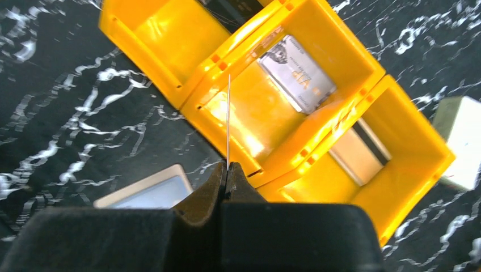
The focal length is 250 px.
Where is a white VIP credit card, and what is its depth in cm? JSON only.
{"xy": [306, 85], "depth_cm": 30.9}
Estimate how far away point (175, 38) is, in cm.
29.3
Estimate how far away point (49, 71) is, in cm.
27.5
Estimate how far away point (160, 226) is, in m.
0.033
